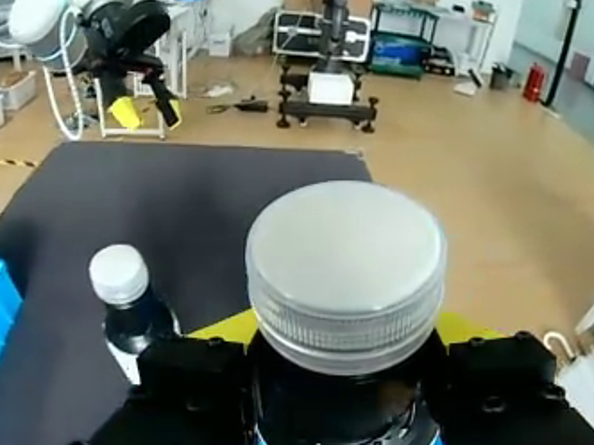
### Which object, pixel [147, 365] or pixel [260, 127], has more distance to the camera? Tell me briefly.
Pixel [260, 127].

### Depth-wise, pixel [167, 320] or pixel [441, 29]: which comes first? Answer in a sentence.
That would be pixel [167, 320].

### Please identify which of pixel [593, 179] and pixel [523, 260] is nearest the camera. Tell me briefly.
pixel [523, 260]

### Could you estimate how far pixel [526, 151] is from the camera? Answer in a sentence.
It's about 253 centimeters away.

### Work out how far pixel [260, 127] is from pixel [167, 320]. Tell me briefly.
Around 236 centimeters, point to point.

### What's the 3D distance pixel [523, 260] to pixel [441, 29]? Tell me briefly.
Just about 339 centimeters.

